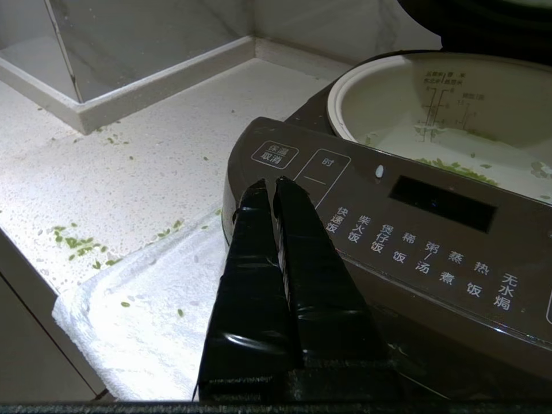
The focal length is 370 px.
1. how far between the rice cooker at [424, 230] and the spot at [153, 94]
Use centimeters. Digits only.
58.4
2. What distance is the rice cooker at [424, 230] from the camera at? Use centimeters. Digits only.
16.2
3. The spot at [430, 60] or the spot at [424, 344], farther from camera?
spot at [430, 60]
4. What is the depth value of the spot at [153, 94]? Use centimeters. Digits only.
63.2
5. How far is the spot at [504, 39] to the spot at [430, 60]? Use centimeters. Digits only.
6.3
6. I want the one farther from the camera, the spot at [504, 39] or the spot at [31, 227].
spot at [31, 227]
